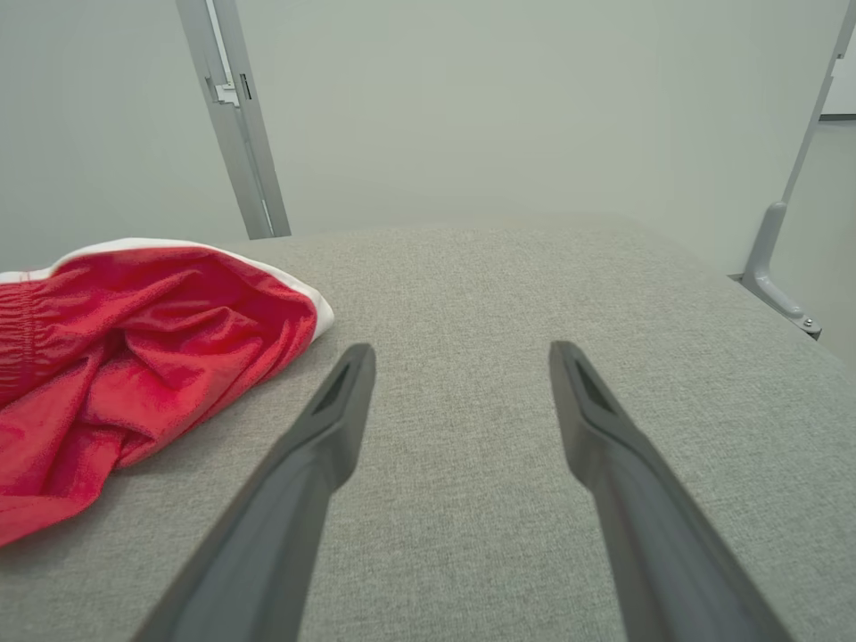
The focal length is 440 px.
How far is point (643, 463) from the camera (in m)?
0.072
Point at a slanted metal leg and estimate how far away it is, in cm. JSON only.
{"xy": [756, 275], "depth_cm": 95.5}
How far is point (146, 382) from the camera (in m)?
0.224
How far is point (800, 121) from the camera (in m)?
0.790
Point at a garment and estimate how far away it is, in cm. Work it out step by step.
Location: (111, 344)
Edges: (49, 267), (143, 458)
Apparent size = sqrt((143 - 49)**2 + (458 - 267)**2) = 213 px
Actual size ~ 10.6 cm
Distance = focal length * actual size / apparent size = 440 * 10.6 / 213 = 21.9 cm
